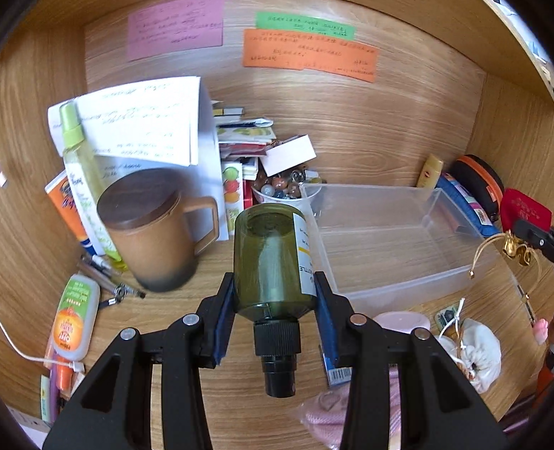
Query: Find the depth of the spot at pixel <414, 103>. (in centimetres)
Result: about 29.9 cm
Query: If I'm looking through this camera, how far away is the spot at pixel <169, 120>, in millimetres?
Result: about 113 mm
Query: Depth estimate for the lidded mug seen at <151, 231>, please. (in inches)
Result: about 6.4 in
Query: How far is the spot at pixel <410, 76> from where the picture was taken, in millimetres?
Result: about 261 mm
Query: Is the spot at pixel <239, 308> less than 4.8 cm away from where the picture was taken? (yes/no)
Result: no
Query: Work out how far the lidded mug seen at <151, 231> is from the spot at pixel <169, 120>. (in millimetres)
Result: about 94 mm
